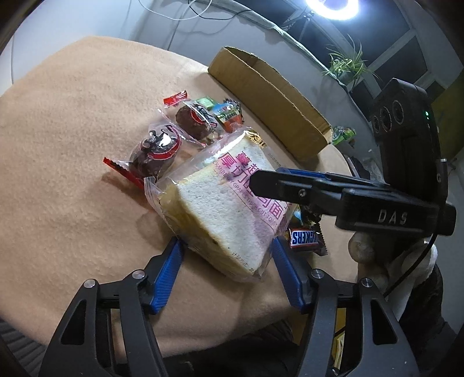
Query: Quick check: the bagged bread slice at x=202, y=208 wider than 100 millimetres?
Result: no
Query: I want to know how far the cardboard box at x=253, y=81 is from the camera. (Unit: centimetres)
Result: 24.6 centimetres
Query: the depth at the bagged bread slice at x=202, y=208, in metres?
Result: 0.102 metres
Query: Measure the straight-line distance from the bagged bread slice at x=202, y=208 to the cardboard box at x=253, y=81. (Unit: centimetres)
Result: 24.3 centimetres
